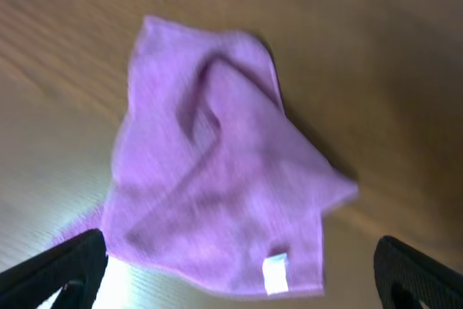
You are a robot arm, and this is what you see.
1. The small white tag — depth? Round it.
26 cm
2. Length of the small white tag (longest side)? Round it.
4 cm
3. Is the small white tag's width under 1 cm?
no
